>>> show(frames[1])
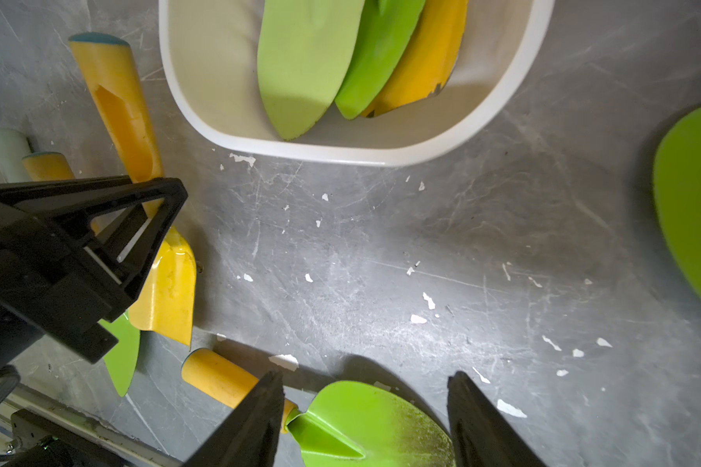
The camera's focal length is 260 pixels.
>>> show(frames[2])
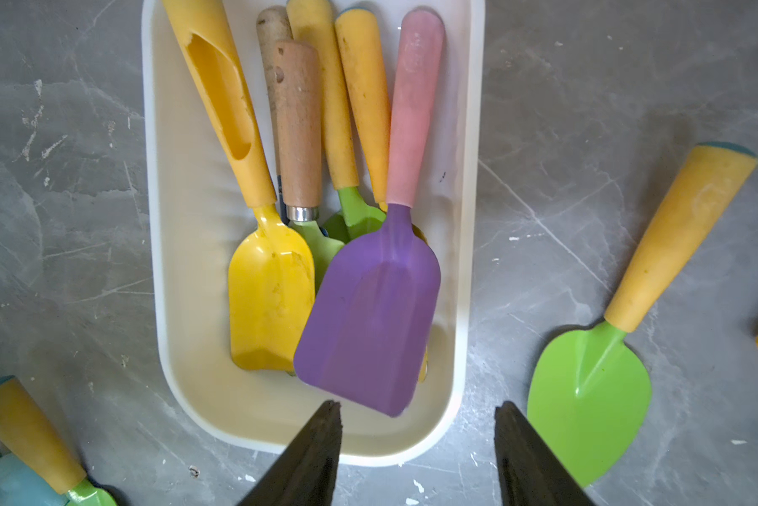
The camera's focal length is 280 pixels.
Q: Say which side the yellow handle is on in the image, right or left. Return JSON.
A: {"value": "right"}
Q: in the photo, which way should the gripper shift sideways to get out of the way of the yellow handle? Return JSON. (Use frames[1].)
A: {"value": "right"}
